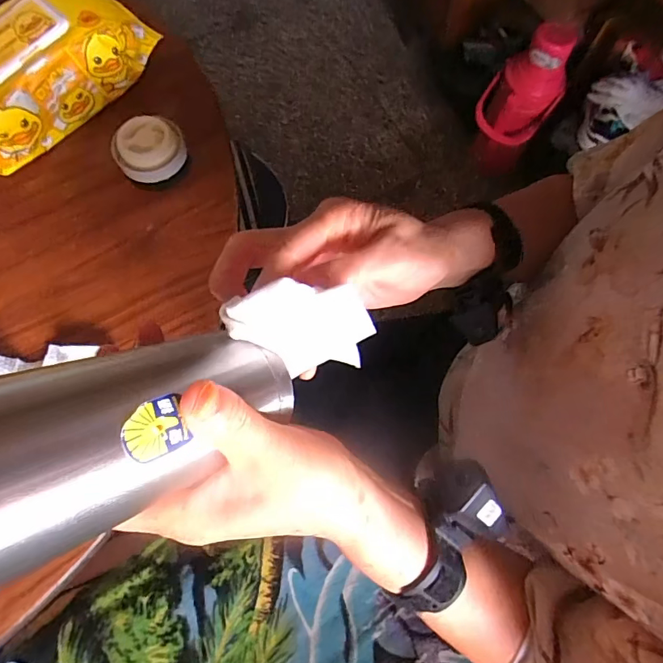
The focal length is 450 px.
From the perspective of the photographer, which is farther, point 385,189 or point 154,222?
point 385,189

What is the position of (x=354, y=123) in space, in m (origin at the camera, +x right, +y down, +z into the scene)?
(0.071, -0.666, 1.440)

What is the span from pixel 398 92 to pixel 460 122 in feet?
0.818

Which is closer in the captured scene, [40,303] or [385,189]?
[40,303]

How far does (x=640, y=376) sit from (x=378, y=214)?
0.564 ft

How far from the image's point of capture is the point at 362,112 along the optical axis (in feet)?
4.782

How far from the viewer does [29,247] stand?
1.412 ft

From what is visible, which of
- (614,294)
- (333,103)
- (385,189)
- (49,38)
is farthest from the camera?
(333,103)

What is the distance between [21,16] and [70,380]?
437 millimetres

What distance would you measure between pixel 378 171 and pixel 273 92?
0.458m

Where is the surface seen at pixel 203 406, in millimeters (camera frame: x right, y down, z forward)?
(-49, 29, 171)

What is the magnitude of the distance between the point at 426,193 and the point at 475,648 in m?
1.123

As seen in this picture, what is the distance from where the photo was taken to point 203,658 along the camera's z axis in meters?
0.556

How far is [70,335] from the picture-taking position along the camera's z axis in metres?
0.396

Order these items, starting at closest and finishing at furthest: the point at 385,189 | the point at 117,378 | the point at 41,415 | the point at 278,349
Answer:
the point at 41,415 → the point at 117,378 → the point at 278,349 → the point at 385,189

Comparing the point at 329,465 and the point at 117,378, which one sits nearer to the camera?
the point at 117,378

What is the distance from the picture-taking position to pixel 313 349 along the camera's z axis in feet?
0.790

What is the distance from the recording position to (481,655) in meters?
0.308

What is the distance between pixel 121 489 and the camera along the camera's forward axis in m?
0.168

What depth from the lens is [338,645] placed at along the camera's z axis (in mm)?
570

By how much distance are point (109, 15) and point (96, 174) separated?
5.86 inches

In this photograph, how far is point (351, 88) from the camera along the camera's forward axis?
149.0cm

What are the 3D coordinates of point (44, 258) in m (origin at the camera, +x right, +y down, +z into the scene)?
(-0.274, -0.069, 0.425)
